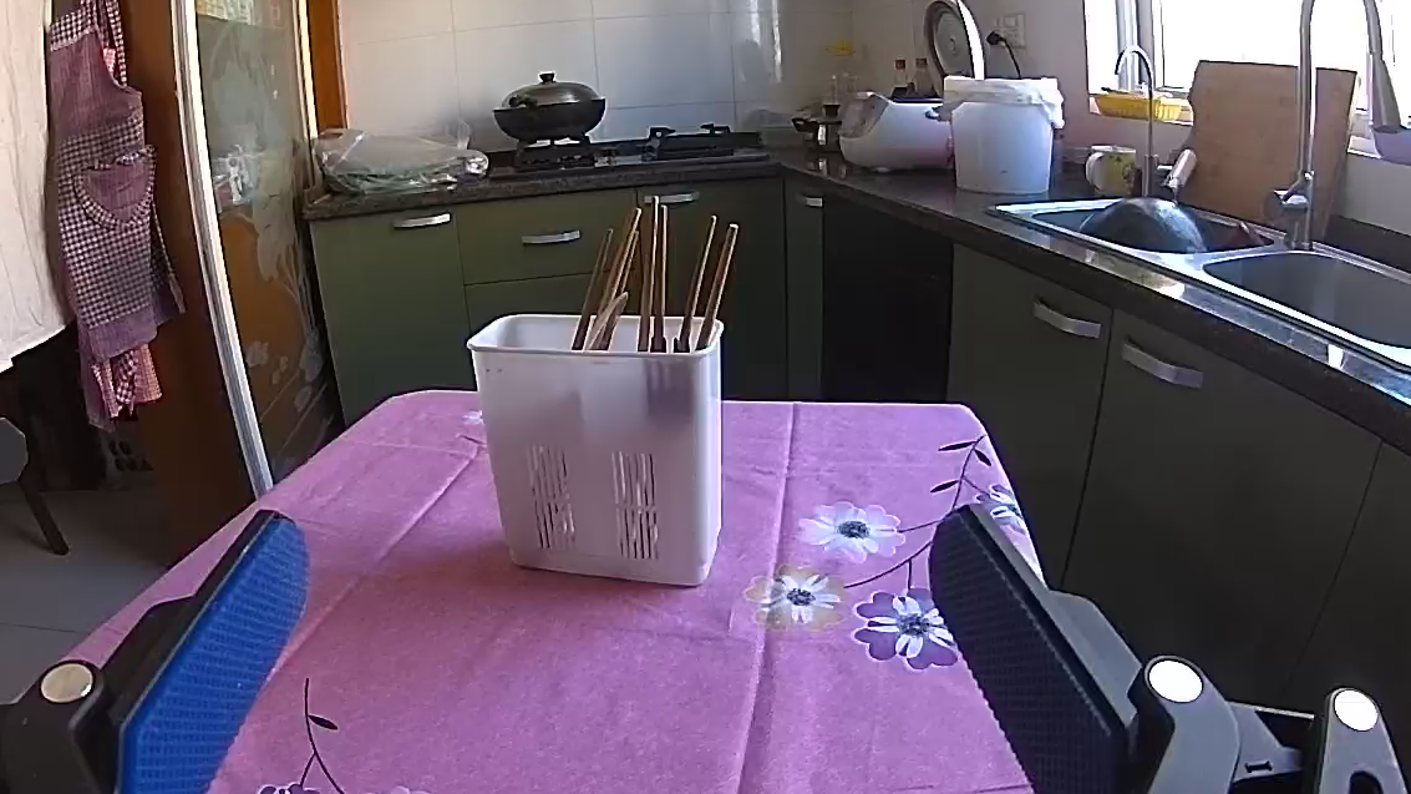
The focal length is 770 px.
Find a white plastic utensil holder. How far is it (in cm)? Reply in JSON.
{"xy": [605, 448], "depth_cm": 43.7}
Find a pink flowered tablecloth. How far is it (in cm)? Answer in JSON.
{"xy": [618, 734], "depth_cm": 34.1}
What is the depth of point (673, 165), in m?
2.01
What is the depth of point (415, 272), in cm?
199.0
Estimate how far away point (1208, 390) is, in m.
0.60
